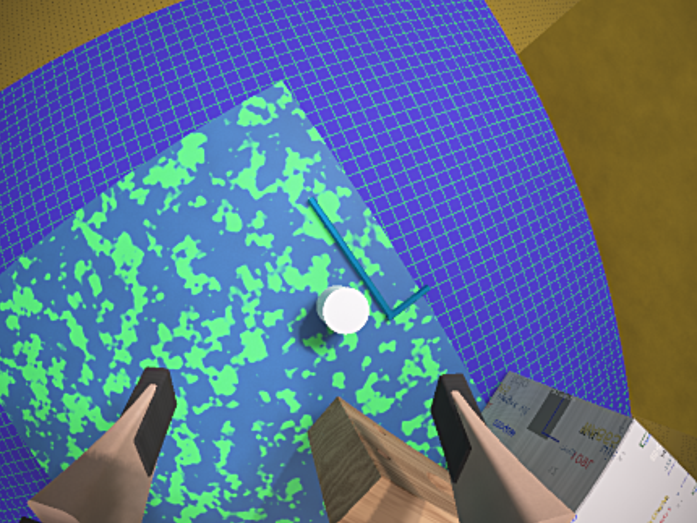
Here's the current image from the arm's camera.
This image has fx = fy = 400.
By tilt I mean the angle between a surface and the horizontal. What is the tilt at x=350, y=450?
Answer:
90 deg
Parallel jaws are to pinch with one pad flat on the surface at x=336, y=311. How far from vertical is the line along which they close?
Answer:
0 deg
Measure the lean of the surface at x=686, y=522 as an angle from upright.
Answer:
90 deg
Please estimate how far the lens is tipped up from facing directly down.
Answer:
11 deg
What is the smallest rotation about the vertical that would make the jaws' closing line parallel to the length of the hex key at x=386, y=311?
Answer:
54 deg
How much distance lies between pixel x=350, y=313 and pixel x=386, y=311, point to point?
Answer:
33 millimetres
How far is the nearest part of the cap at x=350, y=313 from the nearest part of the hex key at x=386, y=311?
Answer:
8 millimetres
